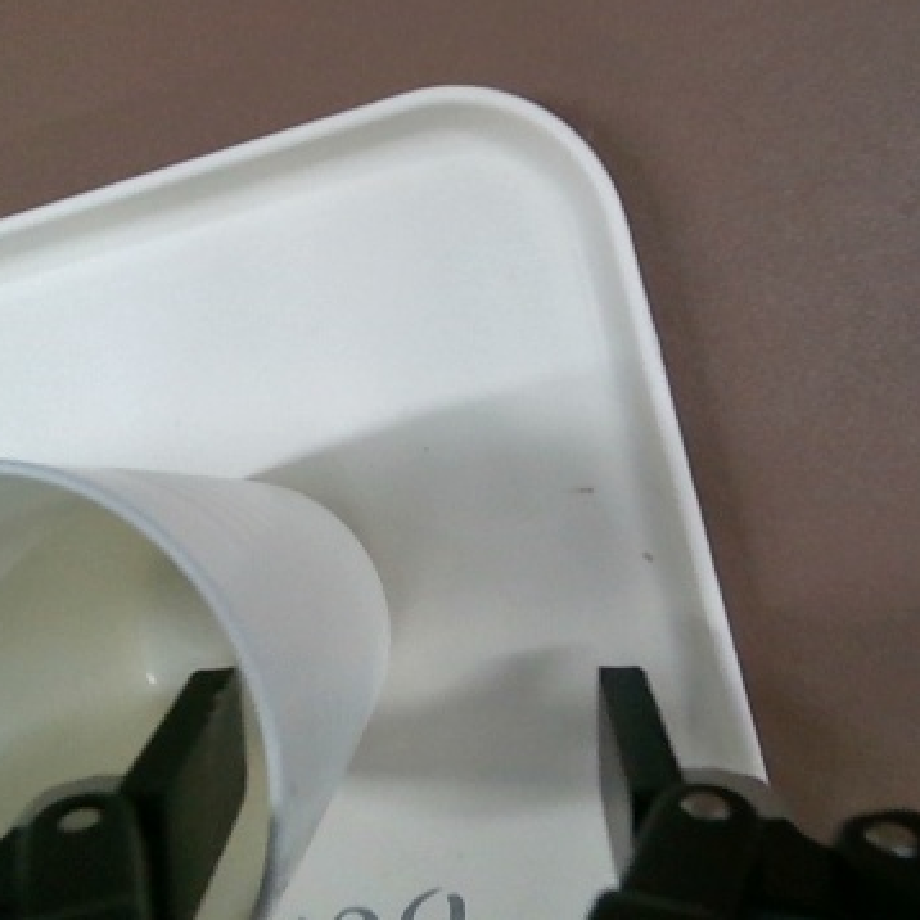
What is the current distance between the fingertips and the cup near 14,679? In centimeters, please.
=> 7.1
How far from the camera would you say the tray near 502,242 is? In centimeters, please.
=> 19.1
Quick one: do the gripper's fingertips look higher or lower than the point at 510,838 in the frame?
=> higher
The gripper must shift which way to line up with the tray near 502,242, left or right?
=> right
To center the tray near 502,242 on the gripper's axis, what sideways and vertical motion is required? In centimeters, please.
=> right 1.5, up 7.6
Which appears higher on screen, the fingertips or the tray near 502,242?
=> the tray near 502,242
